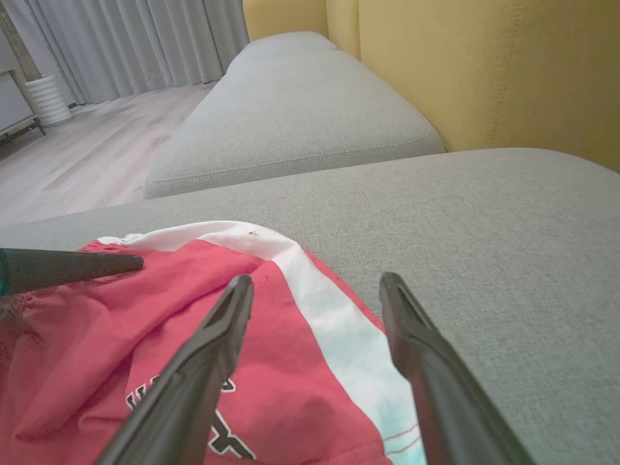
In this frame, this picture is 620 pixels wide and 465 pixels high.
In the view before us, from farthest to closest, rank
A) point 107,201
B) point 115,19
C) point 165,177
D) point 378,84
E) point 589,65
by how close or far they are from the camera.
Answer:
point 115,19
point 107,201
point 378,84
point 165,177
point 589,65

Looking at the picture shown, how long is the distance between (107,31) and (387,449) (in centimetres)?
415.3

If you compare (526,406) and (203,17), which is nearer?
(526,406)

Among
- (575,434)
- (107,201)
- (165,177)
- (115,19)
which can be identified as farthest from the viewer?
(115,19)

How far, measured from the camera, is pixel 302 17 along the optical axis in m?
2.413

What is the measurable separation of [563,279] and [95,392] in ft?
0.943

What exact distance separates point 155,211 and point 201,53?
3.533m

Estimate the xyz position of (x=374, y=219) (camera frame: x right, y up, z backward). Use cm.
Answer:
(5.7, 1.1, -28.3)

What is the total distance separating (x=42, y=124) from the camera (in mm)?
2698

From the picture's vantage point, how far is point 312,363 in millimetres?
153

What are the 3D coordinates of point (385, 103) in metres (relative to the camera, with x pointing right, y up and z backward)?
(0.153, 0.258, -0.659)

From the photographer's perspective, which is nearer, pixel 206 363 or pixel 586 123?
pixel 206 363

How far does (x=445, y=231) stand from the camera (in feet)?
0.850

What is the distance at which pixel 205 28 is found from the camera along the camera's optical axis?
3180 millimetres

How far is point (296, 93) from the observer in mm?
761

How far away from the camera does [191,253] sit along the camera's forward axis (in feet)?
0.695

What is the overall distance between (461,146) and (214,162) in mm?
431

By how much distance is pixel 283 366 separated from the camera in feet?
0.492

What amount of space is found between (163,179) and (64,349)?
0.449 m

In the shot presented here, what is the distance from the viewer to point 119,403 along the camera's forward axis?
146 mm

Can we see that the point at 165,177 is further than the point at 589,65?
Yes

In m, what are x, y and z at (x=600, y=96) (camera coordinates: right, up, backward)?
(0.421, 0.198, -0.458)

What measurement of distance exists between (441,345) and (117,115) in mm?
3263
